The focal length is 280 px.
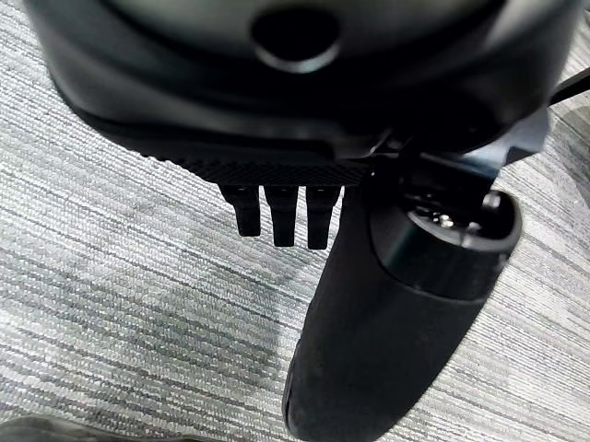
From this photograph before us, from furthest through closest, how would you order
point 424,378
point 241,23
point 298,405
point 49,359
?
point 49,359 → point 298,405 → point 424,378 → point 241,23

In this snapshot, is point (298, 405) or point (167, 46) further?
point (298, 405)

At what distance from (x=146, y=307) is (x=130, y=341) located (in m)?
0.02

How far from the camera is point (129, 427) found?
18.5cm

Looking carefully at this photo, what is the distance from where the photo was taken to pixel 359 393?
73mm

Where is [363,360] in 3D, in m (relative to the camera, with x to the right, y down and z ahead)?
(0.014, 0.032, 0.069)

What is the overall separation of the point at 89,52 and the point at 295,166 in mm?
44

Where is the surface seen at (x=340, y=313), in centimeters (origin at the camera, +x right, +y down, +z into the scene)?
(0.8, 2.0, 6.9)

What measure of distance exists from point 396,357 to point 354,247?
2.7 centimetres

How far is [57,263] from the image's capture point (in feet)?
0.63

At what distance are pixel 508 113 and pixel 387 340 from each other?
5.0cm

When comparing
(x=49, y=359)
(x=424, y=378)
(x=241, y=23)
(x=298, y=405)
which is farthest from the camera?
(x=49, y=359)

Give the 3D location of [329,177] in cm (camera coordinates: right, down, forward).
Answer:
(0.6, -1.5, 7.6)

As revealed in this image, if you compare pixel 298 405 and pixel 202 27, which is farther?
pixel 298 405

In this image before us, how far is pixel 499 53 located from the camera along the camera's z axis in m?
0.04

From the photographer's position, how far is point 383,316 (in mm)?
61

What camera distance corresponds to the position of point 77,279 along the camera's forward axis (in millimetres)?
195

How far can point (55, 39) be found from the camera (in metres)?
0.04

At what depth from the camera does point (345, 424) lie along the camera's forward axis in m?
0.08

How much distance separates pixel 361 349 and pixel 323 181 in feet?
0.15

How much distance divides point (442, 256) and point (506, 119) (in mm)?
26

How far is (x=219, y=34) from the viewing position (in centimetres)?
3.9

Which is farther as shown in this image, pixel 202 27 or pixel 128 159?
pixel 128 159
